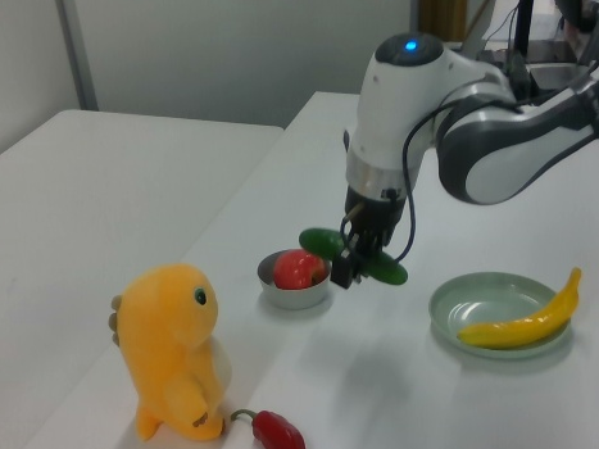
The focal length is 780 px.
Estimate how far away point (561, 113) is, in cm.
77.9
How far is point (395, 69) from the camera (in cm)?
82.2
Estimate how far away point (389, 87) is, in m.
0.83
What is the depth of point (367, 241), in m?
1.01
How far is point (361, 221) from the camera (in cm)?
97.8
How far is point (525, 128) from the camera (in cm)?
78.9
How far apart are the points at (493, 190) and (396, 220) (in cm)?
18.2
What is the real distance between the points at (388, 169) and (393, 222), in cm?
9.5
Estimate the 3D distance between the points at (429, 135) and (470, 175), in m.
0.11
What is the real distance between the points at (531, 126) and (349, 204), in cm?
25.8
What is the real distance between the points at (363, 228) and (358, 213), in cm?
2.2
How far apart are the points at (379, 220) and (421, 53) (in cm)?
21.6
